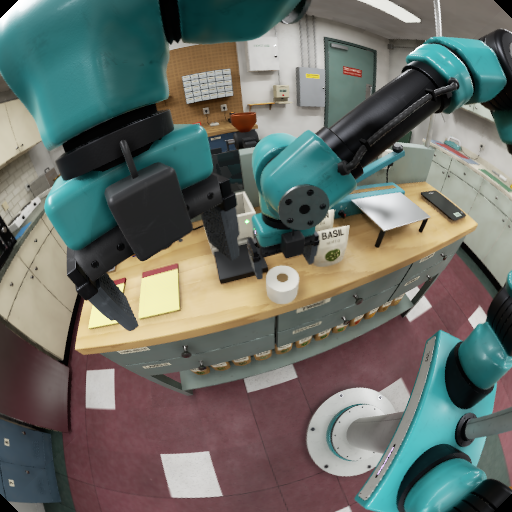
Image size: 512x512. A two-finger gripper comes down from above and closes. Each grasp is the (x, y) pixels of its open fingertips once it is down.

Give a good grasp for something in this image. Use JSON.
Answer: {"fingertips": [[261, 286], [302, 287]]}

